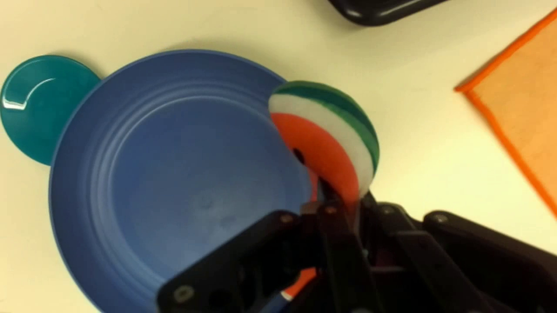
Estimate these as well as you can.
which one is more distant the surface at x=190, y=91 or the surface at x=468, y=293
The surface at x=190, y=91
I'm trying to tell which is farther from the camera, the surface at x=337, y=204 or the surface at x=382, y=57.
The surface at x=382, y=57
Checking: how far is the blue plate at pixel x=205, y=157 from my camera right now?
284 mm
Estimate the distance from the camera to the teal dish at pixel x=43, y=104.
284 mm
Depth estimate for the surface at x=22, y=189, please.
308 mm
Can you tell me which is farther away, the surface at x=274, y=27 or the surface at x=276, y=221?
The surface at x=274, y=27
Tell me how far it is between the surface at x=382, y=57 and the teal dish at pixel x=43, y=104.
297 mm
